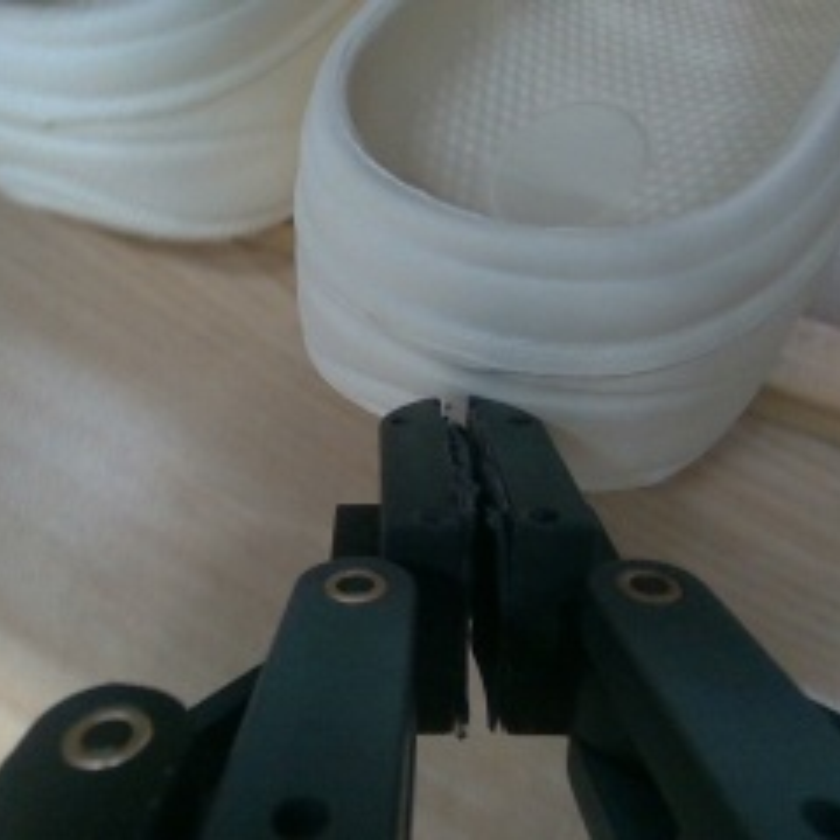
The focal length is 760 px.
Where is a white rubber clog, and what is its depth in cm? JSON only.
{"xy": [586, 169], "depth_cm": 12.7}
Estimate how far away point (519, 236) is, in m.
0.09
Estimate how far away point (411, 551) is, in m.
0.08
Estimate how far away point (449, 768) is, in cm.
12.0
